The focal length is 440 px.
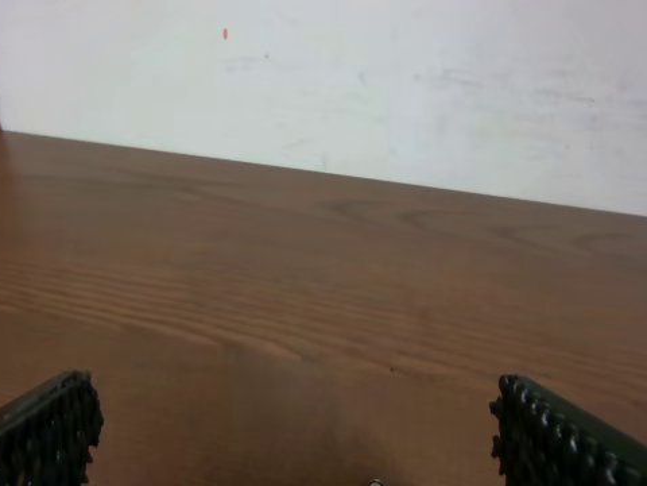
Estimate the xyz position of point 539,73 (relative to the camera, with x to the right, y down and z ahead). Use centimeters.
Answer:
(26.0, -20.4, 53.4)

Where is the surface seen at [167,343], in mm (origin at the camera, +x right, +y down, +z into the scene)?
(-116, 74, 320)

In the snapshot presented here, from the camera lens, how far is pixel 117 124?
620 mm

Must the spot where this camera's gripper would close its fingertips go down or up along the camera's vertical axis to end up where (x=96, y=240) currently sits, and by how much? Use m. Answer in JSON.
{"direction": "up", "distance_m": 0.036}

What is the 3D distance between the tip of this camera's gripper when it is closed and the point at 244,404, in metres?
0.206

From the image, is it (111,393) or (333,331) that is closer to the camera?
(111,393)

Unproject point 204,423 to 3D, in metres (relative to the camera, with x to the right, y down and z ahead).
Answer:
(-0.074, 0.111, 0.267)

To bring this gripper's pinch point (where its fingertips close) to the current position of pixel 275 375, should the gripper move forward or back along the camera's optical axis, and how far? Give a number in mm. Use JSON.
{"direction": "forward", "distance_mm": 210}

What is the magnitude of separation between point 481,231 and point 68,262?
0.440 m

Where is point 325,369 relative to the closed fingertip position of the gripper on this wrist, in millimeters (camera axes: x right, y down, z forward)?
(6, 57, 221)

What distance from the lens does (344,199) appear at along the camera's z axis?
1.829 feet

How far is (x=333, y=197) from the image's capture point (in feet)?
1.833

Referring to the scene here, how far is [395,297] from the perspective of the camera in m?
0.396

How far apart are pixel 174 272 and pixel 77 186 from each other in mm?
221

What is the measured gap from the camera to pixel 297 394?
29.3cm

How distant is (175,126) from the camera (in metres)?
0.612

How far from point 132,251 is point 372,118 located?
0.345 meters

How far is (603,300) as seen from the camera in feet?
1.404

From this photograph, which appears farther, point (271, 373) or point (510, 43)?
point (510, 43)

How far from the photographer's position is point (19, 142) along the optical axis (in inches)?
24.10

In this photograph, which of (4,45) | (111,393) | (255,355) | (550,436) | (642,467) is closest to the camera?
(642,467)

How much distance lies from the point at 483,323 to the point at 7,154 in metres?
0.627

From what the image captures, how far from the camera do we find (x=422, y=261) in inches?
17.91

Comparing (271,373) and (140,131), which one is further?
(140,131)

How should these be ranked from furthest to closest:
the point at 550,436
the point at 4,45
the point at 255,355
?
the point at 4,45
the point at 255,355
the point at 550,436

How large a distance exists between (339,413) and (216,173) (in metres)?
0.393

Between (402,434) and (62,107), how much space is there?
0.630 m
